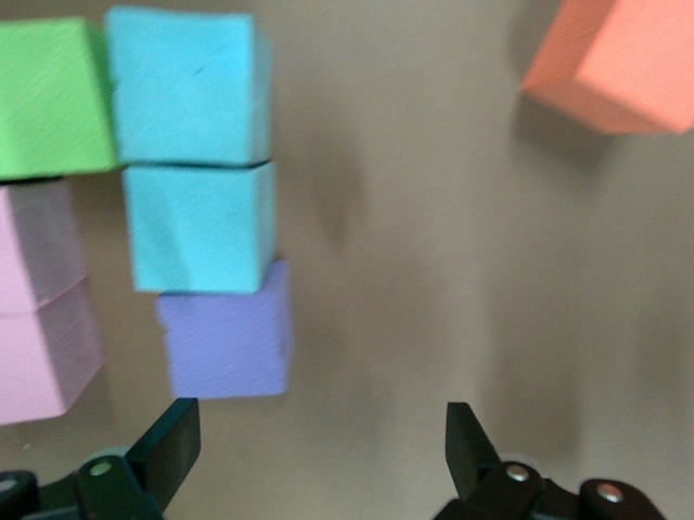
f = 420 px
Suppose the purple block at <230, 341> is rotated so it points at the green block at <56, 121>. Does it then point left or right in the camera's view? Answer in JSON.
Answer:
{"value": "left"}
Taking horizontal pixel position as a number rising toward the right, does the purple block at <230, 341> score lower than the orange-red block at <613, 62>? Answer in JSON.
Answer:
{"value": "yes"}
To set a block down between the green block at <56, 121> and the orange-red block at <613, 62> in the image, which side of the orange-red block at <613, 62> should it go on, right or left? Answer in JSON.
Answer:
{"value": "left"}
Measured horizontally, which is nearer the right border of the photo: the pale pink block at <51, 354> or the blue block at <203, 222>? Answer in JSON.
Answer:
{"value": "the blue block"}
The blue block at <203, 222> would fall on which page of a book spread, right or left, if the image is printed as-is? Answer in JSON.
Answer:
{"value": "left"}
